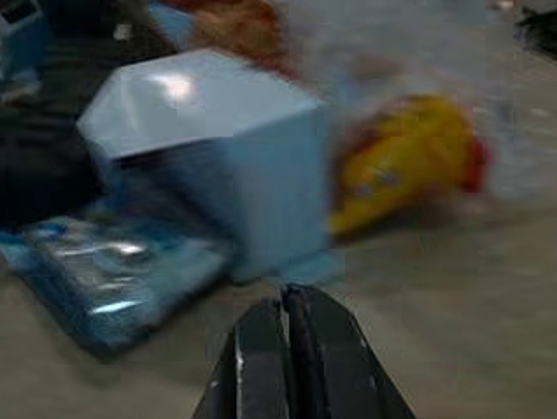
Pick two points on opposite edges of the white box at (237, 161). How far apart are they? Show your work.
True size ≈ 11.1 cm
Opposite edges: (113, 76), (326, 221)
Size in the image = √((326 − 113)² + (221 − 76)²) = 258 px
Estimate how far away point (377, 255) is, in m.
0.29
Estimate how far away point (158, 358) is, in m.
0.25
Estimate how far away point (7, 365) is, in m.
0.25
